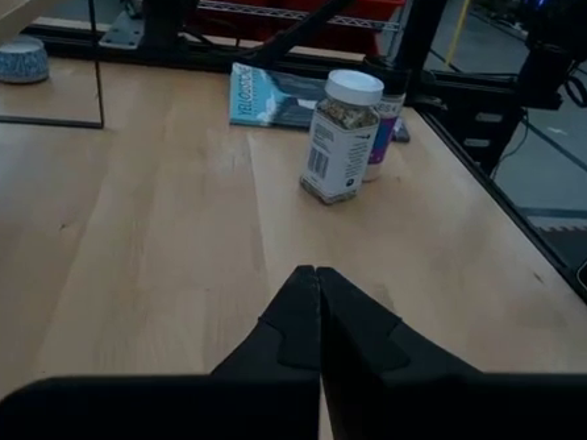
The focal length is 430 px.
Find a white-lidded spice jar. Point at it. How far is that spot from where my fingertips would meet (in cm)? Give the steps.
Where the fingertips would meet: pixel (320, 288), depth ~ 11.0 cm
White-lidded spice jar: pixel (346, 119), depth ~ 33.6 cm
Forward = object depth - fingertip depth = 33.6 - 11.0 = 22.6 cm
Right of the fingertips ~ 4.2 cm
Down from the fingertips ~ -9.3 cm
Distance = sqrt(forward**2 + right**2 + down**2) = sqrt(22.6**2 + 4.2**2 + (-9.3)**2) = 24.8 cm
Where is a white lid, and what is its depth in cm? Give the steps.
Position in the image: (352, 86)
Edges: (326, 80), (381, 94)
Apparent size = sqrt((381 - 326)**2 + (94 - 80)**2) = 57 px
Physical size ~ 4.4 cm
Depth = focal length * physical size / apparent size = 430 * 4.4 / 57 = 33.2 cm
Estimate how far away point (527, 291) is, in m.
0.327
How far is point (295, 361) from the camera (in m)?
0.061
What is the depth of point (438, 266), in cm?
33.6
